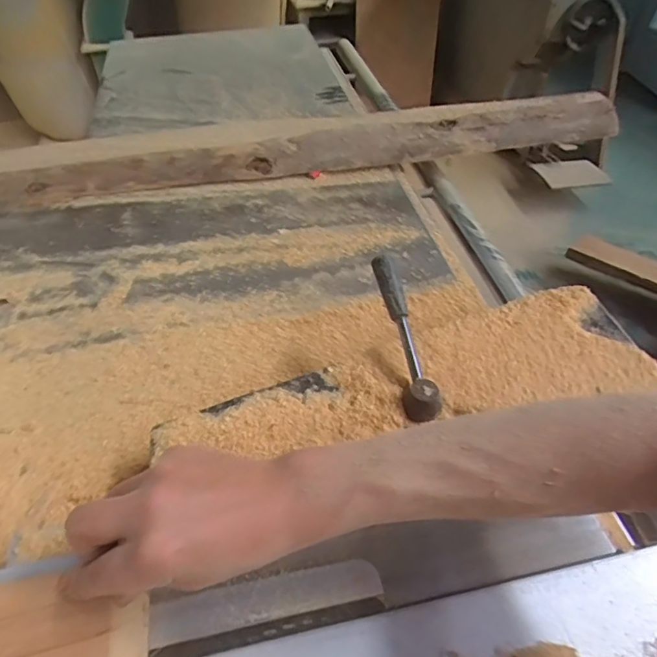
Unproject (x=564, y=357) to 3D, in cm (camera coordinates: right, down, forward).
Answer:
(22.2, 2.7, 46.9)

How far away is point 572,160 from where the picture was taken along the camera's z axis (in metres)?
2.37

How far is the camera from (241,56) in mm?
1297

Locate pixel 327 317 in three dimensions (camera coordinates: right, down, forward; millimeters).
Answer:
(-1, -14, 593)

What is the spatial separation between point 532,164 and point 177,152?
2286 mm

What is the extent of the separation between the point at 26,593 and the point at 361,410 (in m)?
0.27

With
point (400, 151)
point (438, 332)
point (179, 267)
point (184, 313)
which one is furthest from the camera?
point (400, 151)

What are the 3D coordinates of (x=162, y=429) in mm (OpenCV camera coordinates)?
(-144, 88, 430)

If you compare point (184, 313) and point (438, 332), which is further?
point (184, 313)

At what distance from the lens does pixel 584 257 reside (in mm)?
1880

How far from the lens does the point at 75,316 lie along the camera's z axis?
0.59 m

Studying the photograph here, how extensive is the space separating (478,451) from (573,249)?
1837 millimetres

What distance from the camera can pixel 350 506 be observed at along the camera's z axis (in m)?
0.30

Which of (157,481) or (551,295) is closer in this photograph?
(157,481)

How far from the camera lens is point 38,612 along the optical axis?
1.000 feet

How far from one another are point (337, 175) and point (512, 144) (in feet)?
0.99

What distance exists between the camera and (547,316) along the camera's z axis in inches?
20.02

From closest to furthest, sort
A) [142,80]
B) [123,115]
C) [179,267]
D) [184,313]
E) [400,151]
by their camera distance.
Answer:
[184,313] → [179,267] → [400,151] → [123,115] → [142,80]

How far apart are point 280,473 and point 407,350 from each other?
7.31 inches

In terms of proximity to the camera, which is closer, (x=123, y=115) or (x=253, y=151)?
(x=253, y=151)

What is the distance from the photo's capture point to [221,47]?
127.9 cm

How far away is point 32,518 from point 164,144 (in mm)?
603

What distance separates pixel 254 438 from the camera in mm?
418
